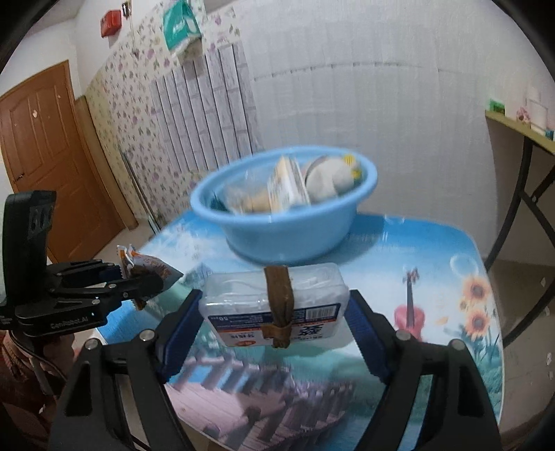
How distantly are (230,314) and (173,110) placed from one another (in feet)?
3.79

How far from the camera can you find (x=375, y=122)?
60.4 centimetres

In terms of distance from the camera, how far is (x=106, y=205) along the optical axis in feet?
5.38

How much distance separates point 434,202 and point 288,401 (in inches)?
33.72

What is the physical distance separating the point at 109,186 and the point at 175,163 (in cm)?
107.7

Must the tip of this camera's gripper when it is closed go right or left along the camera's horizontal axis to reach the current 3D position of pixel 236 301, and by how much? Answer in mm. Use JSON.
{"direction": "left", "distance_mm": 20}

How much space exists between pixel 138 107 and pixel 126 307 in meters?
1.28

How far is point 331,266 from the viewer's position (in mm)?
118

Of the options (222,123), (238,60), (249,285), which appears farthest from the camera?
(222,123)

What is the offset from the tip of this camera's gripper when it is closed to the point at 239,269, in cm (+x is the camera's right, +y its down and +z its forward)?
(-4.9, 1.1, 14.9)

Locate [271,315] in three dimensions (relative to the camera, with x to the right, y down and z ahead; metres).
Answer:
(-0.002, 0.041, 0.103)

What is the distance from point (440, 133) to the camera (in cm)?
50.8

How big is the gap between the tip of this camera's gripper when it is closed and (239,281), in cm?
2.9

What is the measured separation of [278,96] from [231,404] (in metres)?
0.86

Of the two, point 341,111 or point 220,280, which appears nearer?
point 220,280

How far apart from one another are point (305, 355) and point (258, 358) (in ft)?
0.14

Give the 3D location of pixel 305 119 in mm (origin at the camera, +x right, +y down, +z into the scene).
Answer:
(112, -426, 704)

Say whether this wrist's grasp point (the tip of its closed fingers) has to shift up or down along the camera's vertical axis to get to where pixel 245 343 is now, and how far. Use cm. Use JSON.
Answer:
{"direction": "down", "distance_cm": 3.3}

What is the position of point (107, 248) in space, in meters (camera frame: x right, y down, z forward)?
(-1.643, 0.147, 1.610)

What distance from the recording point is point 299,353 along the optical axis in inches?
6.69

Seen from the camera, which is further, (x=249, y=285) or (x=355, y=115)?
(x=355, y=115)

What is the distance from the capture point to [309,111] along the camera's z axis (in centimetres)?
67.7

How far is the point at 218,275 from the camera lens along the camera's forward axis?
117 millimetres

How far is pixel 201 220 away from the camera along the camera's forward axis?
42.1 centimetres

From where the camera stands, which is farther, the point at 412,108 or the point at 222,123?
the point at 222,123

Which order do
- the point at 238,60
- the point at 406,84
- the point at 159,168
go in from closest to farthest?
the point at 406,84, the point at 238,60, the point at 159,168

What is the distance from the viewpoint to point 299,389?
0.14 m
